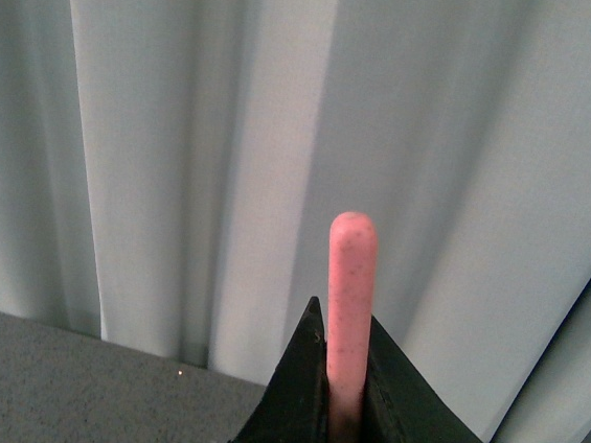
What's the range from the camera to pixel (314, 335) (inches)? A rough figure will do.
3 inches

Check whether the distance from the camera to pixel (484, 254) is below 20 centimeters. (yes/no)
no

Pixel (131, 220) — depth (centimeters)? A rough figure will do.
36 centimeters

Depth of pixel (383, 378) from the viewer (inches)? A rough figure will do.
3 inches

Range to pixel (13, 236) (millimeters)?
427 millimeters

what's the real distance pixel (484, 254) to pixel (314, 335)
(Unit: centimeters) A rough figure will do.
28 centimeters

